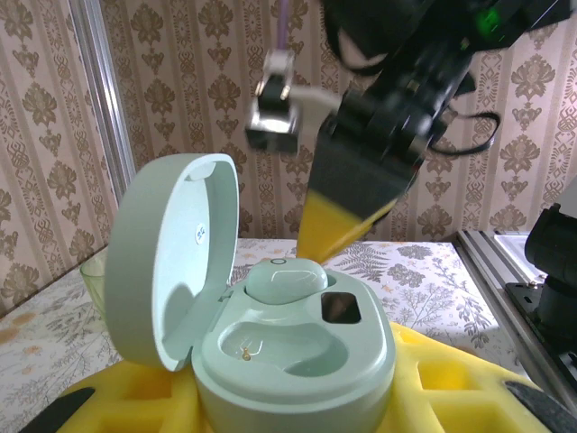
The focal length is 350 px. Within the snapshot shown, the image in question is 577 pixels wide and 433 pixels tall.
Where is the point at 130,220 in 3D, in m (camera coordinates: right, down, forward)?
(-0.025, 0.001, 0.055)

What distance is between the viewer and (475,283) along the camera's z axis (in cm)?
54.7

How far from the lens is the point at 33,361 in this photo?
0.43 m

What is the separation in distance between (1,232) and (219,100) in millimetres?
435

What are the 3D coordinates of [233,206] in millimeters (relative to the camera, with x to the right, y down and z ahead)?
(-16, -3, 99)

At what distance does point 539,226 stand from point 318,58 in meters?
0.46

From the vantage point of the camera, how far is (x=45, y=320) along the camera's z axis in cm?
51.0

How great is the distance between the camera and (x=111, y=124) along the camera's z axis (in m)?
0.73

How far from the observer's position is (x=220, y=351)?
0.214ft

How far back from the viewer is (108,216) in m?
0.77

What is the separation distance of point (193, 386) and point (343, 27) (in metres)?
0.24

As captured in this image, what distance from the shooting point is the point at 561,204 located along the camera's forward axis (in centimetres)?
37.9

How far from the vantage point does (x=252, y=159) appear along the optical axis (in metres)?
0.74

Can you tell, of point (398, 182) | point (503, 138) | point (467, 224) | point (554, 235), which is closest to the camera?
point (398, 182)

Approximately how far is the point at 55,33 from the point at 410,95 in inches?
27.33

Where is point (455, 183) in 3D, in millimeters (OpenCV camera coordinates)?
(323, -66, 688)

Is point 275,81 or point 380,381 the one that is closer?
point 380,381

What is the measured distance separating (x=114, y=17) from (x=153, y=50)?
0.10 m

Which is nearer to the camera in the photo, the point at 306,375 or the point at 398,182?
the point at 306,375

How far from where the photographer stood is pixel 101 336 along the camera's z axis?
47.0cm

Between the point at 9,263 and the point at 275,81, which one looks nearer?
the point at 275,81

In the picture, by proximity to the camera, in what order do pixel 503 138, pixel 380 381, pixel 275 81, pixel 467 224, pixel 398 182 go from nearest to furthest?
pixel 380 381 < pixel 398 182 < pixel 275 81 < pixel 503 138 < pixel 467 224

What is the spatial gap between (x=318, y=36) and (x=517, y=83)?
1.185 ft
